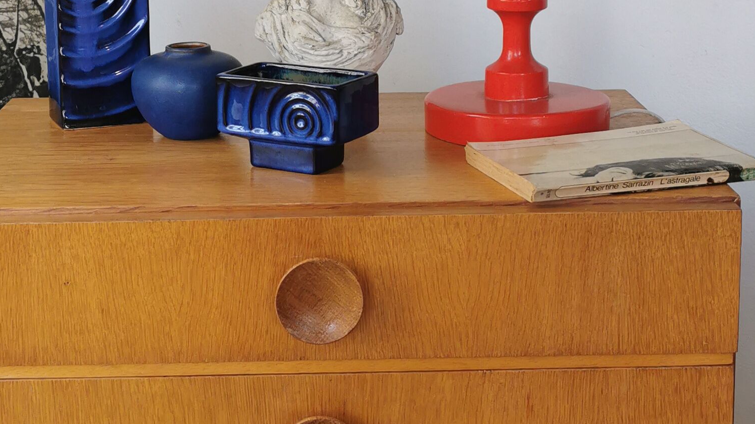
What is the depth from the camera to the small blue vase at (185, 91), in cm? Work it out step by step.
Edge pixels: (136, 66), (240, 66)
True size parallel to the image plane ≈ 8.2 cm
Size in the image = 240 − 136 = 104 px
Focal length ≈ 1430 px
Distance = focal length × true size / size in the image = 1430 × 8.2 / 104 = 112.7 cm
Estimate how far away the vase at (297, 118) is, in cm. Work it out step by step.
Edge pixels: (217, 109), (378, 125)
True size parallel to the image plane ≈ 11.6 cm
Size in the image = √((378 − 217)² + (125 − 109)²) = 162 px
Distance = focal length × true size / size in the image = 1430 × 11.6 / 162 = 102.4 cm
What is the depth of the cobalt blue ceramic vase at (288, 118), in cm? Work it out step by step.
Edge pixels: (217, 108), (378, 124)
True size parallel to the image plane ≈ 11.6 cm
Size in the image = √((378 − 217)² + (124 − 108)²) = 162 px
Distance = focal length × true size / size in the image = 1430 × 11.6 / 162 = 102.4 cm
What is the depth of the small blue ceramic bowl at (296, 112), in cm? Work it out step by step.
Edge pixels: (217, 111), (378, 125)
True size parallel to the image plane ≈ 11.5 cm
Size in the image = √((378 − 217)² + (125 − 111)²) = 162 px
Distance = focal length × true size / size in the image = 1430 × 11.5 / 162 = 101.5 cm
